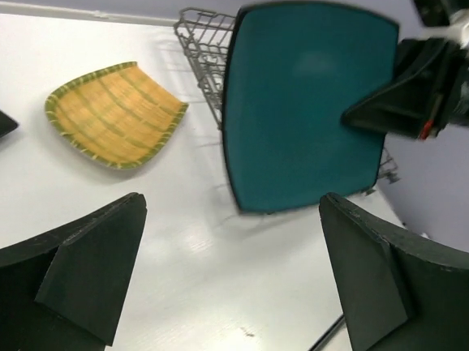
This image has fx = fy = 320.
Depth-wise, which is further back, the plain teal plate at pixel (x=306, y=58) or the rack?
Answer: The rack
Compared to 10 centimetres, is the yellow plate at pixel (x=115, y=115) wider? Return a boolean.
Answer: True
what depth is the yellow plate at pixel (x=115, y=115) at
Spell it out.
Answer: Fifty-one centimetres
